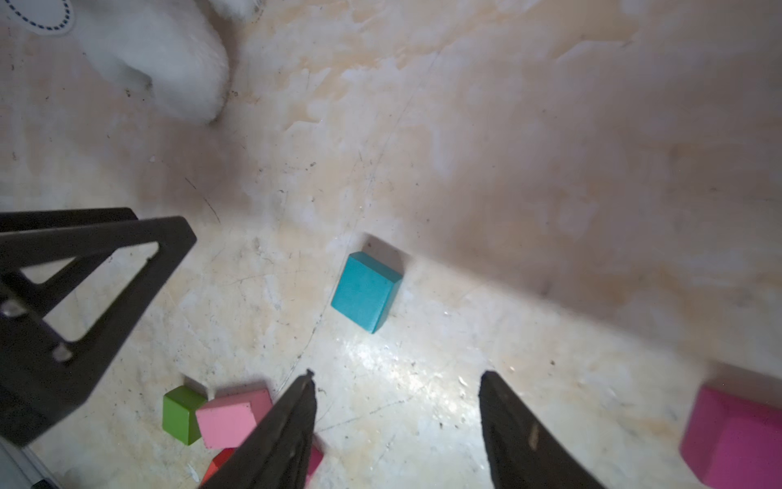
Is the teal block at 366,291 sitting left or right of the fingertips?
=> Left.
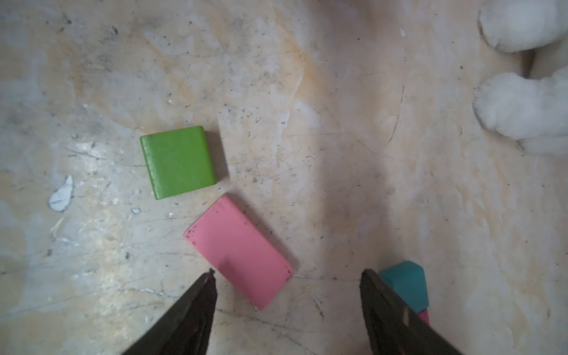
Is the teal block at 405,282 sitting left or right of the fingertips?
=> Right.
